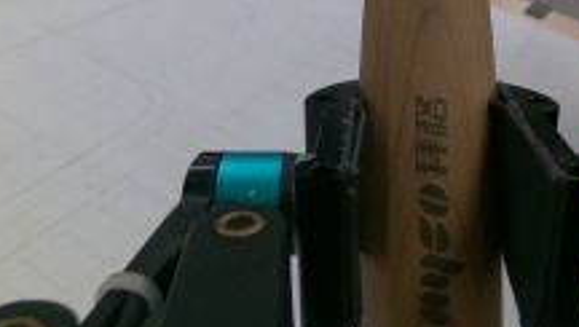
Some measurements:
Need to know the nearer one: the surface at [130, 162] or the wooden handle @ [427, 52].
The wooden handle @ [427, 52].
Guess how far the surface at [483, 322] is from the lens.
8.3 centimetres.
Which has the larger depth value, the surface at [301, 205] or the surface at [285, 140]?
The surface at [285, 140].
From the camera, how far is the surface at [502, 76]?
42.7 centimetres.
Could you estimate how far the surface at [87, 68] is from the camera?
35.7 centimetres.
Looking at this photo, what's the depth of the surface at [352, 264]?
7.5 centimetres.
